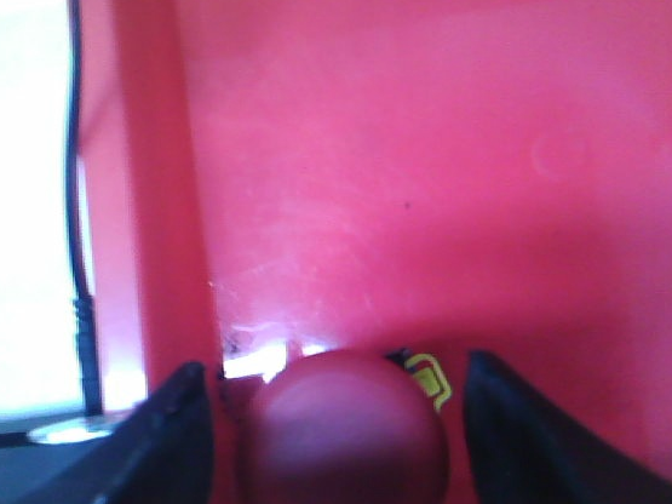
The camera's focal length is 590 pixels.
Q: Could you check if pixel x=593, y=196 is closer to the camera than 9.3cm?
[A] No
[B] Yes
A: A
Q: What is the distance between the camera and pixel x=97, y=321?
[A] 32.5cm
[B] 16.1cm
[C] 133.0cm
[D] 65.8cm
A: B
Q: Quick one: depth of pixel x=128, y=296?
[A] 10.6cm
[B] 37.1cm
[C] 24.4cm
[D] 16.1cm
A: D
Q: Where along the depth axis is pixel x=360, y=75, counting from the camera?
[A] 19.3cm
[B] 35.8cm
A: A
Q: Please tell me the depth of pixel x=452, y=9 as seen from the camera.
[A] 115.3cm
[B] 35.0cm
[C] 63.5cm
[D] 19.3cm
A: D
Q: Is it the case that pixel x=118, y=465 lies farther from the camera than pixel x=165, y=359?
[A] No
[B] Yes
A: A
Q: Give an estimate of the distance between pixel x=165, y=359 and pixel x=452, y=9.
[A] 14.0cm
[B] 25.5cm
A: A
